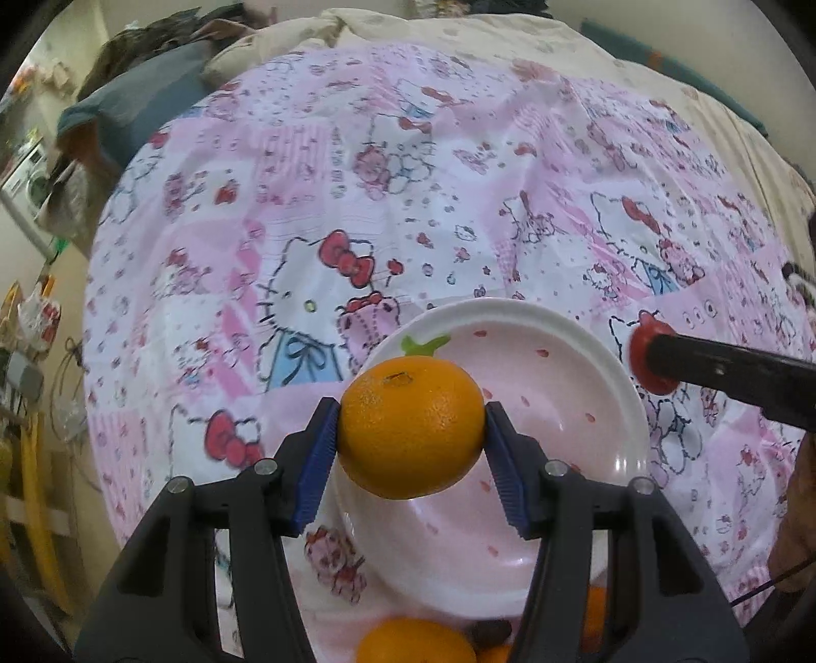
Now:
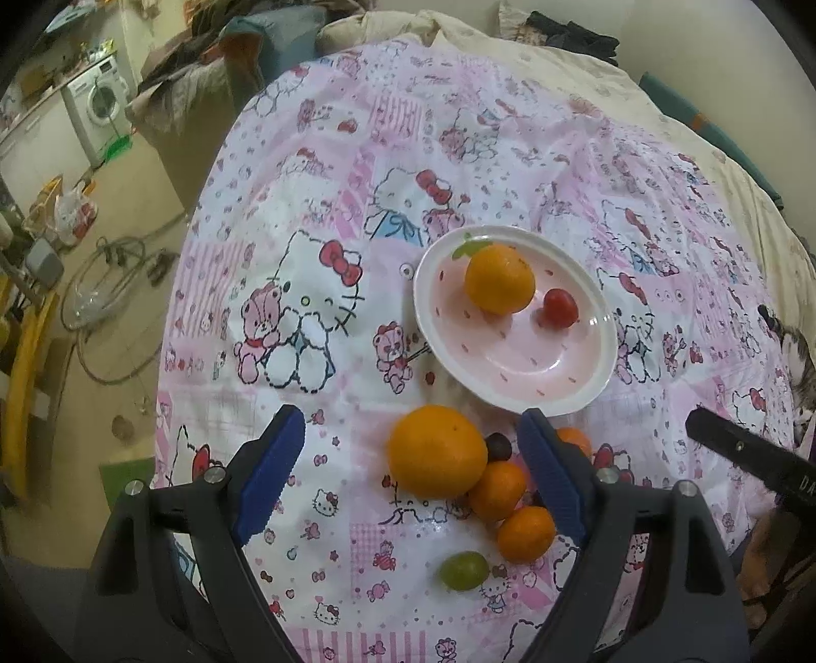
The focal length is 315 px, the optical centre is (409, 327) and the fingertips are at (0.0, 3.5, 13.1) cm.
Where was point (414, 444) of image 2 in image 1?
out of view
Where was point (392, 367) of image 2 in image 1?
[338, 580]
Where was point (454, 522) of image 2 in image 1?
out of view
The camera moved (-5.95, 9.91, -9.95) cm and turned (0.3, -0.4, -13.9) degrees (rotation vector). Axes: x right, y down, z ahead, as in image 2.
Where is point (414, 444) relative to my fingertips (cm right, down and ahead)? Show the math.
Match in image 1: out of view, so can't triangulate
Estimated depth ~ 17.6 cm
Right of the camera ~ 0.3 cm
Down from the camera ~ 6.9 cm
From the fingertips = (right, down, depth) - fingertips = (0.3, 6.9, 17.6) - (0.0, 3.5, 13.1) = (0.3, 3.4, 4.5) cm
If I closed now, would that point be between the fingertips? no
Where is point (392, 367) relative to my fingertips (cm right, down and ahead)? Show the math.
Match in image 1: (338, 580)
Lens distortion: too large to triangulate
Estimated depth ~ 23.1 cm
Right of the camera = (x - centre x) * depth / focal length = (392 - 409) * 23.1 / 315 = -1.2 cm
Down from the camera = (y - centre y) * depth / focal length = (367 - 327) * 23.1 / 315 = 2.9 cm
From the fingertips = (right, down, depth) - fingertips = (-1.2, 2.9, 23.1) - (0.0, 3.5, 13.1) = (-1.2, -0.6, 10.0) cm
If I closed now, would that point be between the fingertips? no
